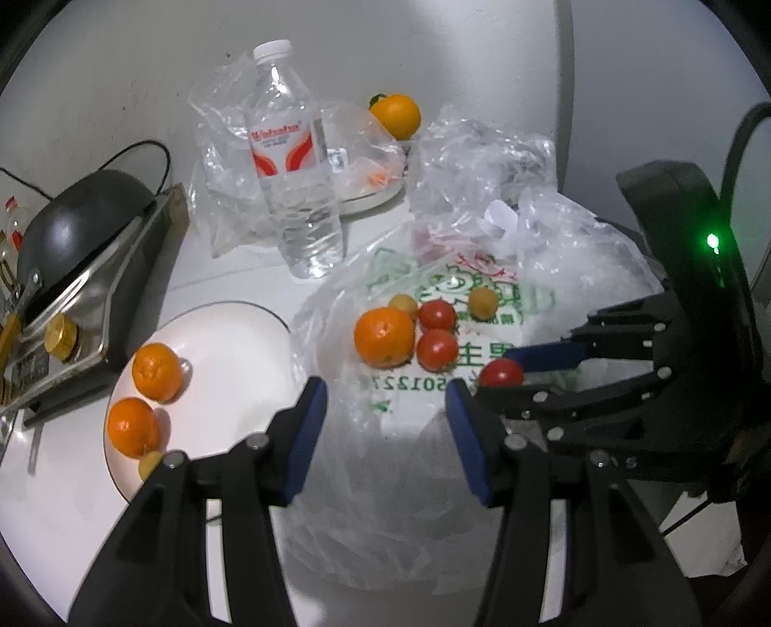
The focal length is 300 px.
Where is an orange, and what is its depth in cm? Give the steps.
Position in the image: (384, 333)
Edge pixels: (381, 307), (388, 367)
Apparent span = sqrt((388 - 381)^2 + (367 - 307)^2) = 60 px
True span: about 3.9 cm
Depth = focal length * true span / apparent span = 300 * 3.9 / 60 = 19.5 cm
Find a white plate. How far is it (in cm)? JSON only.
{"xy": [236, 351], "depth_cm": 21.1}
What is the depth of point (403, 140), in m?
0.47
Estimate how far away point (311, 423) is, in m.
0.10
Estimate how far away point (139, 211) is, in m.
0.29
